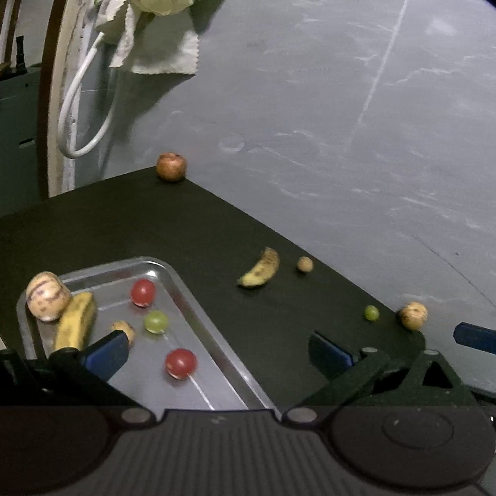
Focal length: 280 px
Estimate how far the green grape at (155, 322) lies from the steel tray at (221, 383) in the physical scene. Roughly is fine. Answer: 10 centimetres.
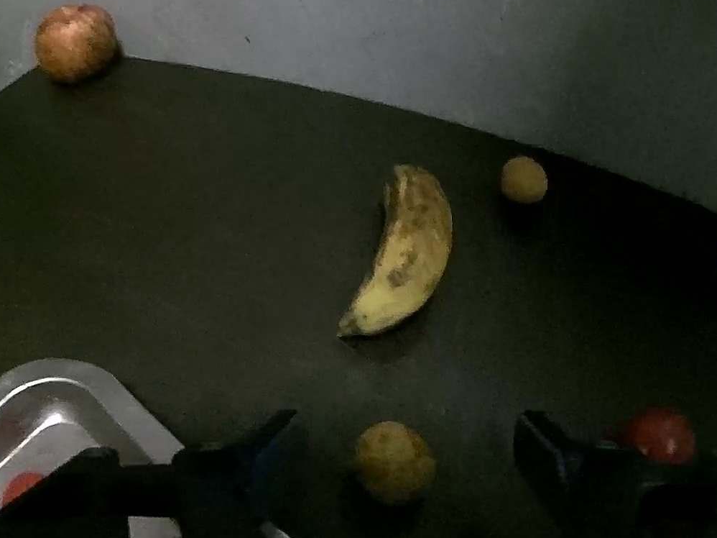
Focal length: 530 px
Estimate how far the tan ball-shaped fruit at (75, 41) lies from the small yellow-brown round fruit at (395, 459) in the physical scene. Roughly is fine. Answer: 35 centimetres.
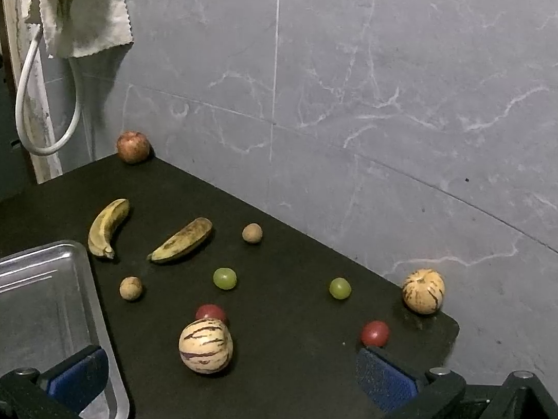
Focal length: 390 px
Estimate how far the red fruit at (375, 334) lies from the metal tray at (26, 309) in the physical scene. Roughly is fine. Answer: 41 centimetres.
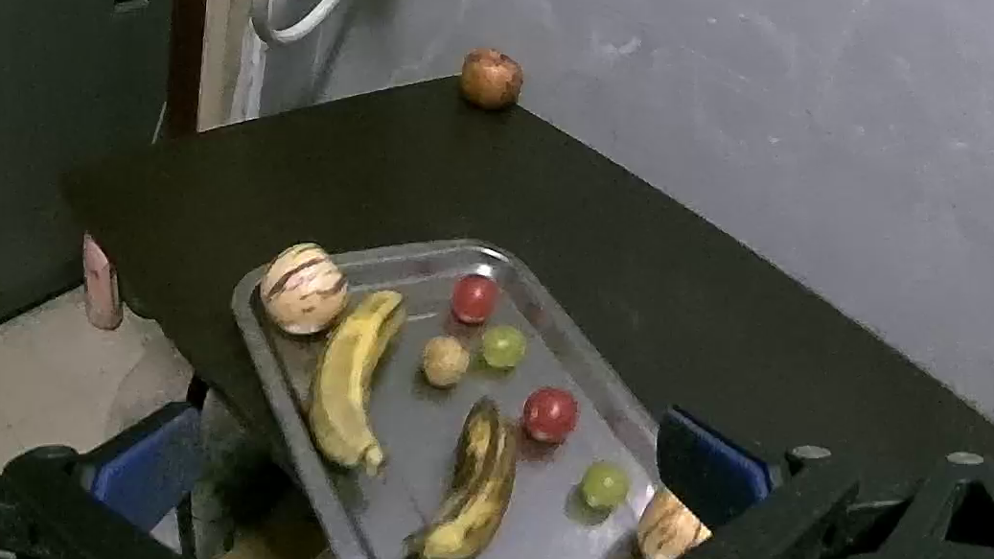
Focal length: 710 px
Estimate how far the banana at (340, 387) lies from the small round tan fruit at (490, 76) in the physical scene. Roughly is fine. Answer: 45 centimetres.
